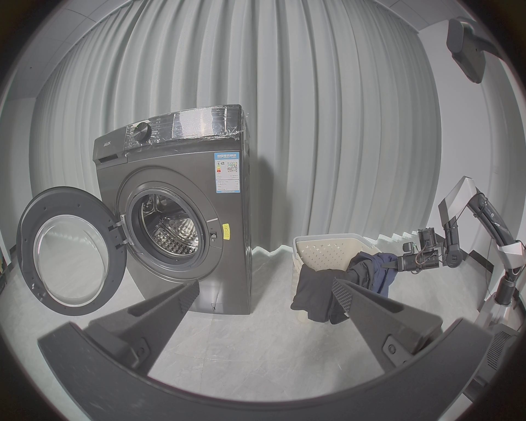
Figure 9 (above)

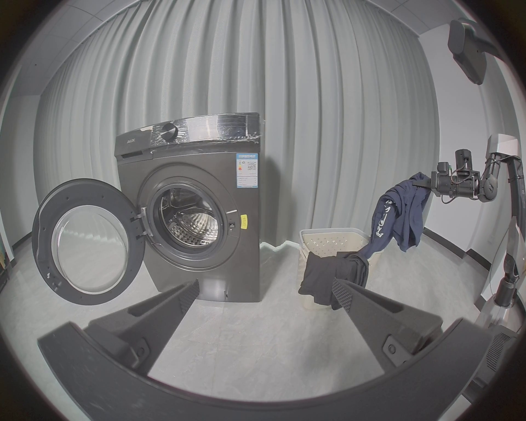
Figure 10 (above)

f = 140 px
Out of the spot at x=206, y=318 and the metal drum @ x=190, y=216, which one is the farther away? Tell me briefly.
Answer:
The metal drum @ x=190, y=216 is farther.
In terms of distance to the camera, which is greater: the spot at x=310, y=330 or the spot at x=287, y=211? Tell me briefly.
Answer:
The spot at x=287, y=211 lies farther out.
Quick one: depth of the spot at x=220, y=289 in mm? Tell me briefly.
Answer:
I'd say 620 millimetres.
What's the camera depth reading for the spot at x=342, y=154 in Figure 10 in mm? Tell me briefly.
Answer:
It's about 996 millimetres away.
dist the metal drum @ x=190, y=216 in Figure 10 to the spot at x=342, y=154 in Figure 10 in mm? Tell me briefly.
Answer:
Somewhere around 1201 millimetres.
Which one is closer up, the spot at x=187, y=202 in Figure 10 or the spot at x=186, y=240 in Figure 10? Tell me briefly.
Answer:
I'd say the spot at x=186, y=240 in Figure 10.
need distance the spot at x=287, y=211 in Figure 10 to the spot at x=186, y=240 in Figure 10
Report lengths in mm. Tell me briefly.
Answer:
I get 749 millimetres.
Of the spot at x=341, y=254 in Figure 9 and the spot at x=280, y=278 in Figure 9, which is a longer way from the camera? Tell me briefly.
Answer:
The spot at x=280, y=278 in Figure 9 lies farther out.
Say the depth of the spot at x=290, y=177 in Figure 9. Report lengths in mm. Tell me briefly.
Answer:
Looks like 979 millimetres.
